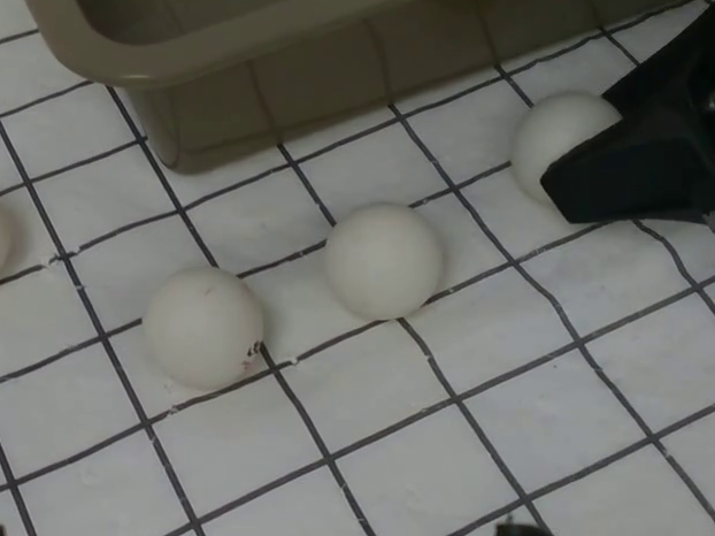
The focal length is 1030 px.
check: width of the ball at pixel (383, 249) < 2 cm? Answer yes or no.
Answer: no
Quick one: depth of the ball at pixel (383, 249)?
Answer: It's 0.343 m away.
